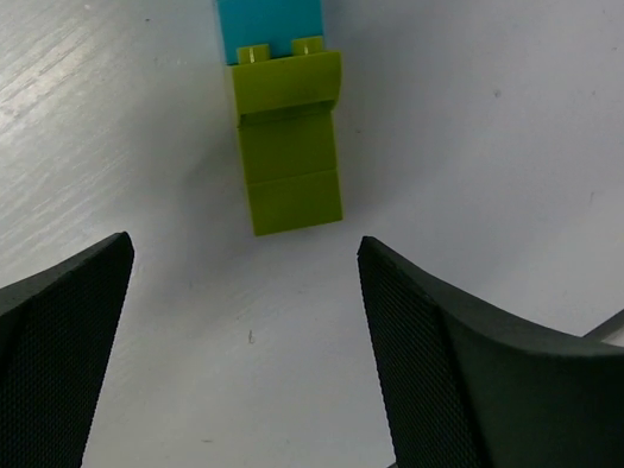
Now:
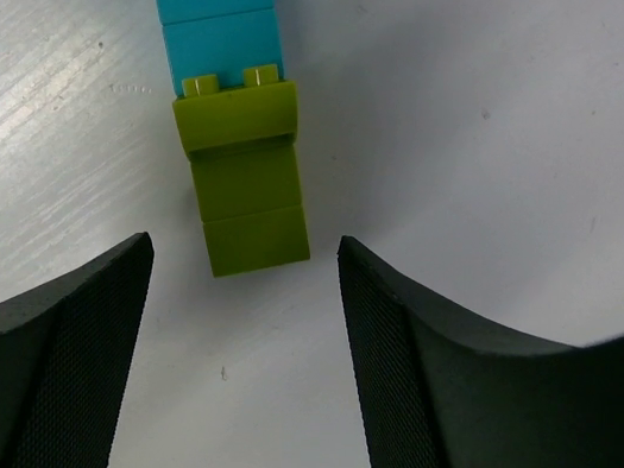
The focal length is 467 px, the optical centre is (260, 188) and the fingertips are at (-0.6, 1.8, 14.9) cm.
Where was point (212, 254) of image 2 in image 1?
[254, 214]
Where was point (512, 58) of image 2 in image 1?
[521, 41]
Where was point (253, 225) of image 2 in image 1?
[295, 184]
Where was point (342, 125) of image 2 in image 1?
[368, 98]
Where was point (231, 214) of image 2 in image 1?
[272, 176]
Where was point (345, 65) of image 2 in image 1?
[371, 43]
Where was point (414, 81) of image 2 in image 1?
[431, 60]
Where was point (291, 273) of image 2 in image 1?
[324, 235]
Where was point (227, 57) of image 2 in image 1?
[275, 29]
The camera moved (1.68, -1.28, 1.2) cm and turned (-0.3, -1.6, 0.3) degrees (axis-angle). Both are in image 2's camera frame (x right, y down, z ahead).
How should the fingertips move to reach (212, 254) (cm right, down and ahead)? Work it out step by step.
Same point in image 1: (254, 214)
Lens distortion: small
Corrected for the turn = (254, 214) rotated by (0.3, 1.6, -0.3) degrees = (267, 212)
Parallax in x = 267 - 212 = 55 px
Pixels from centre = 267 - 260 = 7 px
Depth = (focal length * move right - pixels from centre * move ahead) / parallax = (467 * 1.68 - 7 * 1.2) / 55 = (784.56 - 8.4) / 55 = 776.16 / 55 = 14.1 cm
Right of the camera = (x - centre x) * depth / focal length = (212 - 260) * 14.1 / 467 = -1.4 cm
Down from the camera = (y - centre y) * depth / focal length = (254 - 188) * 14.1 / 467 = 2.0 cm
Offset = (right, down, depth) - fingertips = (-1.4, 2.0, 14.1) - (-0.6, 1.8, 14.9) = (-0.8, 0.2, -0.8) cm
Between the fingers? yes
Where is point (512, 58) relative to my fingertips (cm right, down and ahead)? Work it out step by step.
Same point in image 1: (521, 41)
Lens distortion: small
Corrected for the turn = (521, 41) rotated by (0.3, 1.6, -0.3) degrees = (538, 34)
Parallax in x = 538 - 512 = 26 px
Pixels from centre = 538 - 260 = 278 px
Depth = (focal length * move right - pixels from centre * move ahead) / parallax = (467 * 1.68 - 278 * 1.2) / 26 = (784.56 - 333.6) / 26 = 450.96 / 26 = 17.3 cm
Right of the camera ≈ 9.5 cm
Down from the camera ≈ -4.9 cm
Offset = (right, down, depth) - fingertips = (9.5, -4.9, 17.3) - (-0.6, 1.8, 14.9) = (10.1, -6.7, 2.4) cm
Between the fingers? no
